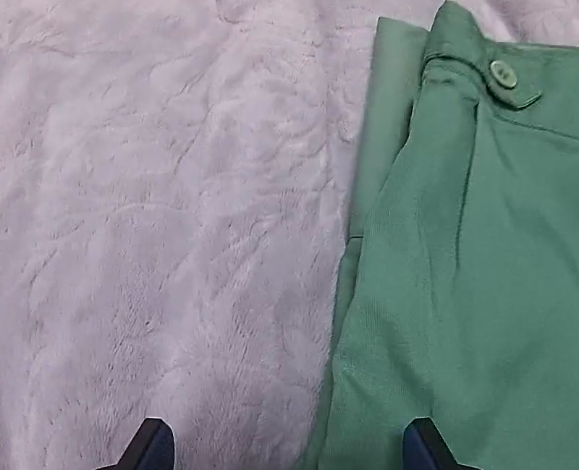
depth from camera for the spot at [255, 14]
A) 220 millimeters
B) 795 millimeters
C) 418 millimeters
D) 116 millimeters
A
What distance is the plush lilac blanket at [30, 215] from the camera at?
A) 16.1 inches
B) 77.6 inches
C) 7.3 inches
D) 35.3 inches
C
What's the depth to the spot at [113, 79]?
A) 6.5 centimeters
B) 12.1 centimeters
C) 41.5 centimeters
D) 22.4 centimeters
D
